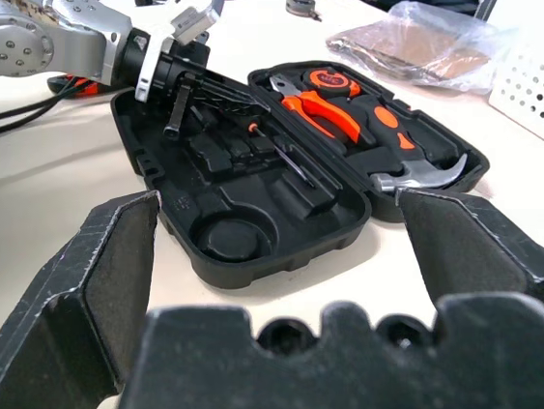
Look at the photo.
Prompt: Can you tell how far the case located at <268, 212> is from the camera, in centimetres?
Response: about 26.2 centimetres

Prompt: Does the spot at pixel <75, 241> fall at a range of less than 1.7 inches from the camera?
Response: no

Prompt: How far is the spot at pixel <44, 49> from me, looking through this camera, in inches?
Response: about 10.5 inches

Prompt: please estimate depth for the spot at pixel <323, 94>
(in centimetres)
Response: about 40.5 centimetres

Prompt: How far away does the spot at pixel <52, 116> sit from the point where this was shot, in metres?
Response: about 0.348 metres

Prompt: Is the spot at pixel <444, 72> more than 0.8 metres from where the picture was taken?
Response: no

